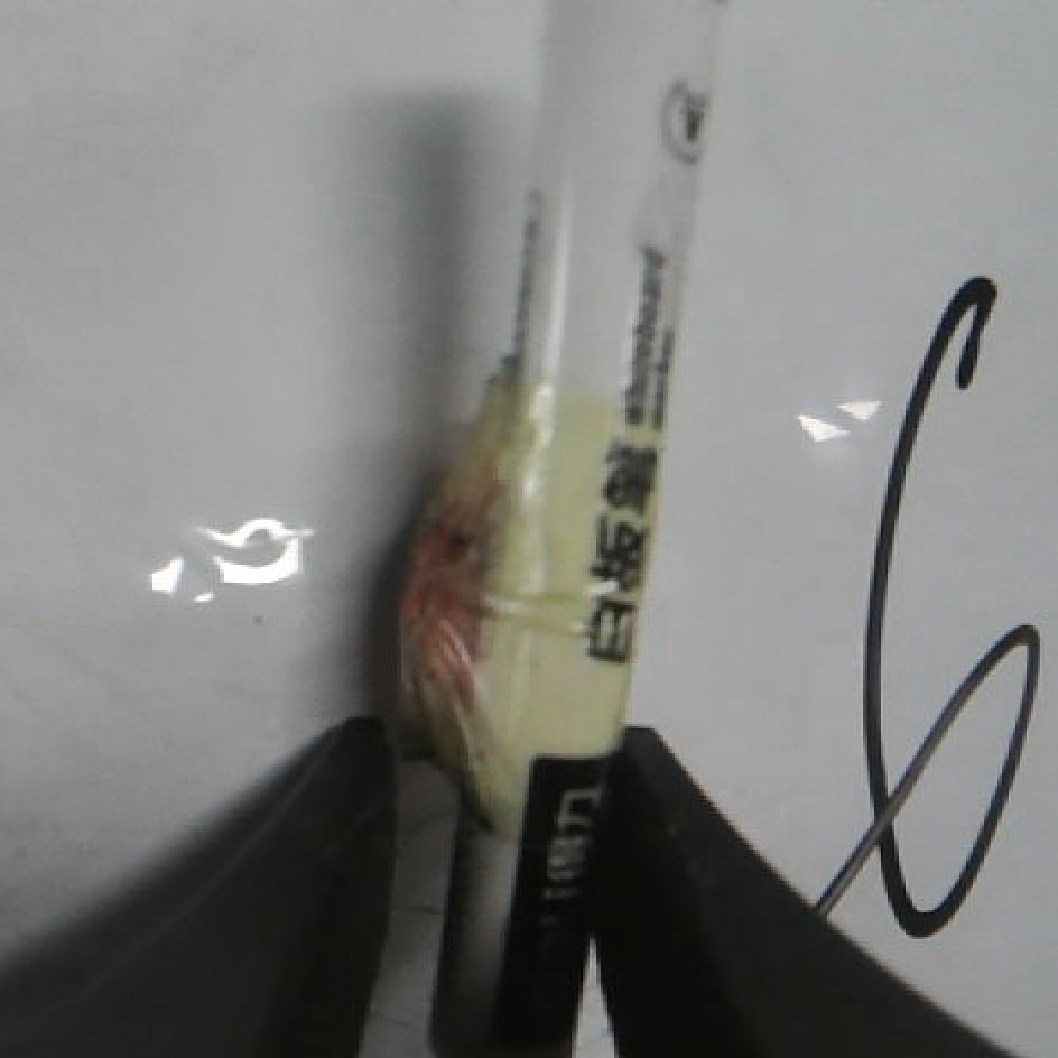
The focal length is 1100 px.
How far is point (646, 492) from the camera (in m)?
0.091
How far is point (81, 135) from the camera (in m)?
0.098
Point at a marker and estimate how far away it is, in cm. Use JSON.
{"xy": [521, 610], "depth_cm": 9.0}
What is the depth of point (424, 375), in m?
0.115
